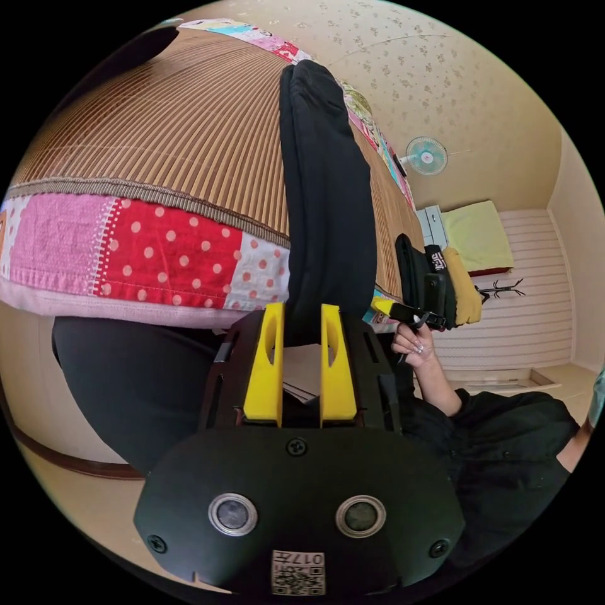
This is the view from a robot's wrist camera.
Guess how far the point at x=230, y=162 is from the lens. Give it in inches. Roughly 6.3 inches from the viewpoint.
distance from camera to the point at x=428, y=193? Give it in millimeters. 1819 millimeters or so.
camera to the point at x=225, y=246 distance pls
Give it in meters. Approximately 0.167 meters.
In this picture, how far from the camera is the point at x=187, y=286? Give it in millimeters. About 151 millimeters from the camera.
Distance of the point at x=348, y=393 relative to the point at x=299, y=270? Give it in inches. It comes to 7.3 inches.
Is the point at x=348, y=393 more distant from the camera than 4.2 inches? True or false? false
